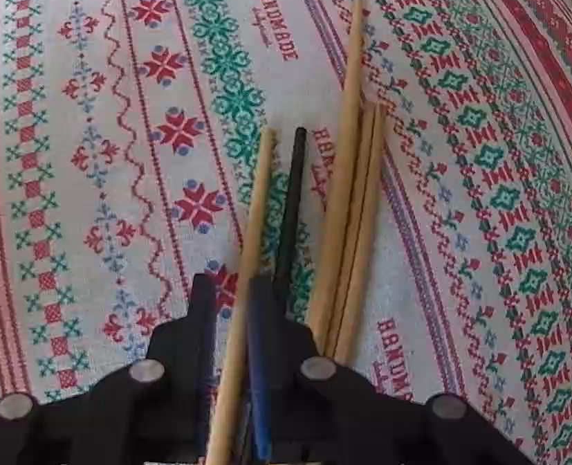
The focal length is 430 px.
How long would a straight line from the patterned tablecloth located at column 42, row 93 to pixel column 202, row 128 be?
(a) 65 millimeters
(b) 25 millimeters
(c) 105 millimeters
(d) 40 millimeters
a
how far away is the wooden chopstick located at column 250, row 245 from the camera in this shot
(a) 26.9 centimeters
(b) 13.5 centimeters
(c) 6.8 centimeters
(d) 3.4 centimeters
b
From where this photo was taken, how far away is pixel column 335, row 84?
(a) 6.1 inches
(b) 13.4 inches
a
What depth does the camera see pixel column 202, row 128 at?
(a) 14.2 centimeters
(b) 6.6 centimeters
a
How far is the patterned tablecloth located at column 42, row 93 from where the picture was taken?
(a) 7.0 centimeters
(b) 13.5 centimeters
b
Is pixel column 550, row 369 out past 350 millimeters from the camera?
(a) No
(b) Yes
a
